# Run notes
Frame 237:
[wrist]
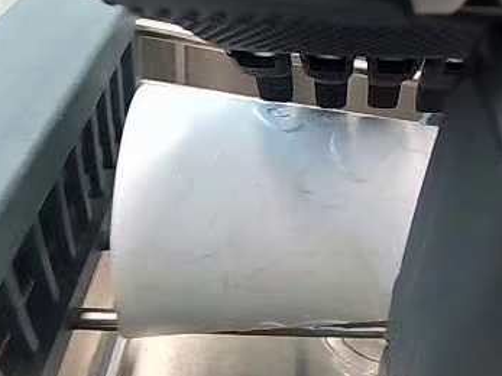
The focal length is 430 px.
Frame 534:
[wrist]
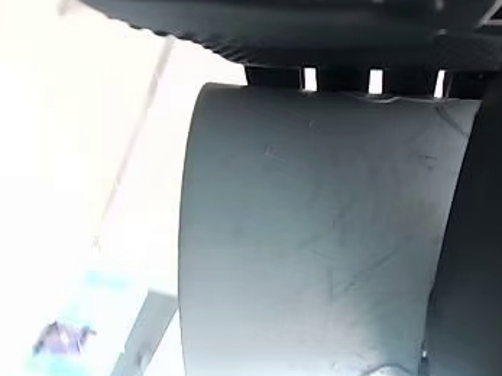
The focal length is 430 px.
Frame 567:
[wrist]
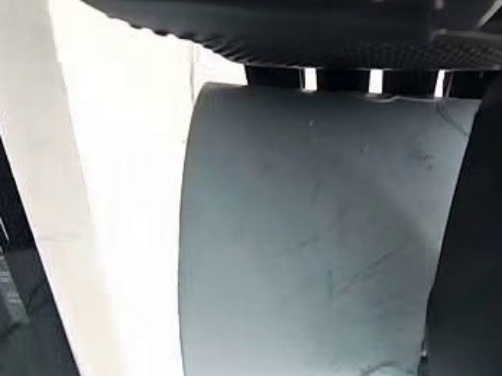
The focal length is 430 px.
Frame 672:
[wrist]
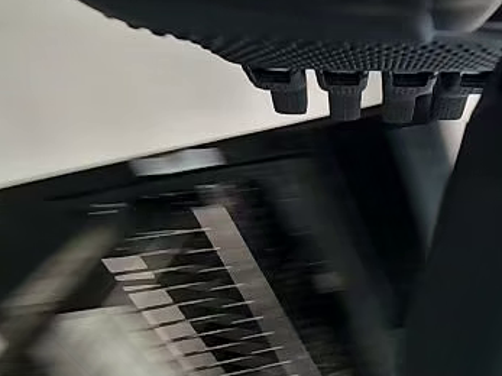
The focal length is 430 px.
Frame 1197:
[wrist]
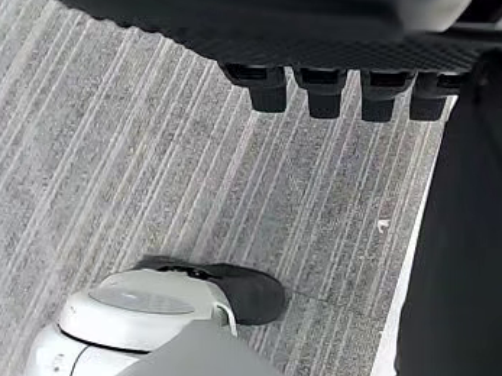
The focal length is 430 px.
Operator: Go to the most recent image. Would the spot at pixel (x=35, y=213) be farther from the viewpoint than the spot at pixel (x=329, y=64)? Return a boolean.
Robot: true
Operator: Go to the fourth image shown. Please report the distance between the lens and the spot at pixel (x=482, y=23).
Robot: 0.050m, roughly.
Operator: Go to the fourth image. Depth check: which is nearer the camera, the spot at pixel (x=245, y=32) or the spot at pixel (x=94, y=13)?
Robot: Going with the spot at pixel (x=245, y=32).
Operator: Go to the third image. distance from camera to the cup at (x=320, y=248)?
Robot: 0.086m or so.
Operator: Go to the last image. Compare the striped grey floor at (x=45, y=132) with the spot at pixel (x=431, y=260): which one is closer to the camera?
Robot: That's the spot at pixel (x=431, y=260).
